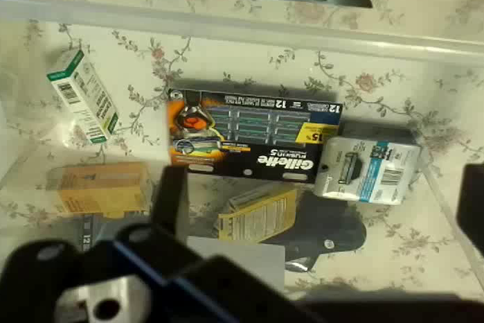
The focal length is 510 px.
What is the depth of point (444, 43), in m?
0.250
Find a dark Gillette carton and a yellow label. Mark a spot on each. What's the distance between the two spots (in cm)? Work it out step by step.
Dark Gillette carton: pixel (242, 136), depth: about 59.4 cm
Yellow label: pixel (316, 132), depth: about 58.4 cm
Gap in the image plane: about 8.4 cm
Depth gap = 59.4 - 58.4 = 1.0 cm
Total distance = sqrt(gap in the image plane^2 + depth gap^2) = sqrt(8.4^2 + 1.0^2) = 8.5 cm
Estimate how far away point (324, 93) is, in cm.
57.9
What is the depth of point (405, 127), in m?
0.598
